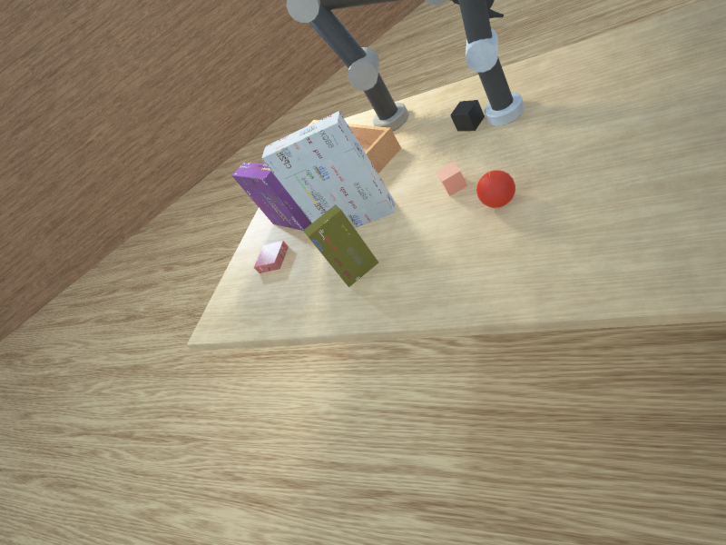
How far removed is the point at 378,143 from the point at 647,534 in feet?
4.17

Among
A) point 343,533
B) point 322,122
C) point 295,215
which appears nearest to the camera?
point 322,122

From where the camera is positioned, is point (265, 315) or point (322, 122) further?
point (265, 315)

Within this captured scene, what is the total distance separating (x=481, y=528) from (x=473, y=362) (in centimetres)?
58.6

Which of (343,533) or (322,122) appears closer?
(322,122)

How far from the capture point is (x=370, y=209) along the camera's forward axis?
136.0cm

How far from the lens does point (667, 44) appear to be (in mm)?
1269

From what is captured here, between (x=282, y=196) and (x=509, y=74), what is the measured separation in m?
0.75

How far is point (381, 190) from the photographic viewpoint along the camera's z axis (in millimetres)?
1326

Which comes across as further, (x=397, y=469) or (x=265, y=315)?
(x=397, y=469)

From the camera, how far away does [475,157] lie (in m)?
1.35

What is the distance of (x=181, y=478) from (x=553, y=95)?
2127 mm

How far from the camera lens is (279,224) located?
5.269 feet

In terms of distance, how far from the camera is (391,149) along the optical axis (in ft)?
5.03

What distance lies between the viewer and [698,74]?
1151 mm

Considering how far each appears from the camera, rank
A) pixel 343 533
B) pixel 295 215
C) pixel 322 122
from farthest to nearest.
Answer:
pixel 343 533 > pixel 295 215 > pixel 322 122

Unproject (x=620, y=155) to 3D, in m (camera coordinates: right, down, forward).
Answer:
(0.541, -0.245, 1.110)

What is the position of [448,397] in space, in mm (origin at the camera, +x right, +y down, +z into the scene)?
(316, 460, 1946)

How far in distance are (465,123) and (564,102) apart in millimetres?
251

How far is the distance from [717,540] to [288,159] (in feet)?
4.64

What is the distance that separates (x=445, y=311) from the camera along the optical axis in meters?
1.07

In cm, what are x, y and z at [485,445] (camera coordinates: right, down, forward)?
(41.0, 57.6, 175.8)

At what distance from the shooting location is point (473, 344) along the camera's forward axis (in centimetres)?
204.3
